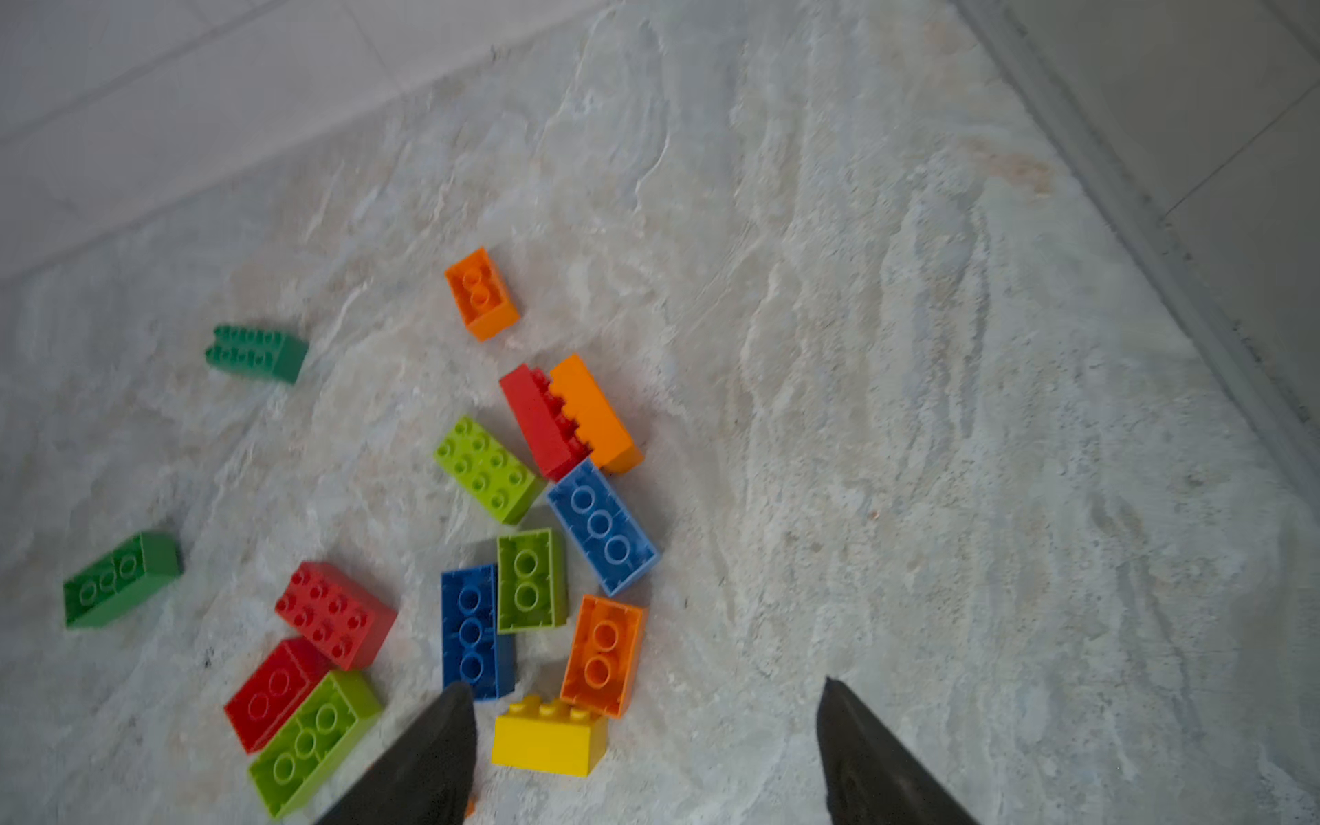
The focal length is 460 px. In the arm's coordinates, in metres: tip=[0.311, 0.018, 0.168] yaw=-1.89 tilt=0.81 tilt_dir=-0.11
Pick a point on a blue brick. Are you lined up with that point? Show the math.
Blue brick: pixel (621, 554)
Where the gripper would land, going straight down: (707, 642)
Error right in the picture ≈ -0.043 m
Error up in the picture ≈ 0.041 m
Picture right, in the arm's axes = (cos(yaw), sin(yaw)) = (cos(-1.89), sin(-1.89)) = (-0.314, -0.949)
Picture up, in the arm's axes = (-sin(yaw), cos(yaw)) = (0.949, -0.314)
Move = error right · picture right + error up · picture up = -0.043 · (-0.314, -0.949) + 0.041 · (0.949, -0.314) = (0.052, 0.028) m
Goal = tip + move = (0.311, 0.018) + (0.052, 0.028) = (0.363, 0.046) m
Distance to move = √(0.052² + 0.028²) = 0.059 m
Lined up (within 0.02 m)? 0.059 ≥ 0.02, so no
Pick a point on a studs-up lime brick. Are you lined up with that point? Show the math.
Studs-up lime brick: pixel (474, 459)
Where the gripper would land, going straight down: (707, 642)
Error right in the picture ≈ -0.133 m
Error up in the picture ≈ 0.093 m
Picture right, in the arm's axes = (cos(yaw), sin(yaw)) = (cos(-1.89), sin(-1.89)) = (-0.314, -0.949)
Picture up, in the arm's axes = (-sin(yaw), cos(yaw)) = (0.949, -0.314)
Move = error right · picture right + error up · picture up = -0.133 · (-0.314, -0.949) + 0.093 · (0.949, -0.314) = (0.130, 0.097) m
Goal = tip + move = (0.311, 0.018) + (0.130, 0.097) = (0.441, 0.115) m
Distance to move = √(0.130² + 0.097²) = 0.162 m
Lined up (within 0.02 m)? 0.162 ≥ 0.02, so no
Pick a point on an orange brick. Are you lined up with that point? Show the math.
Orange brick: pixel (474, 279)
Where the gripper would land, going straight down: (707, 642)
Error right in the picture ≈ -0.150 m
Error up in the picture ≈ 0.215 m
Picture right, in the arm's axes = (cos(yaw), sin(yaw)) = (cos(-1.89), sin(-1.89)) = (-0.314, -0.949)
Picture up, in the arm's axes = (-sin(yaw), cos(yaw)) = (0.949, -0.314)
Move = error right · picture right + error up · picture up = -0.150 · (-0.314, -0.949) + 0.215 · (0.949, -0.314) = (0.251, 0.075) m
Goal = tip + move = (0.311, 0.018) + (0.251, 0.075) = (0.562, 0.093) m
Distance to move = √(0.251² + 0.075²) = 0.262 m
Lined up (within 0.02 m)? 0.262 ≥ 0.02, so no
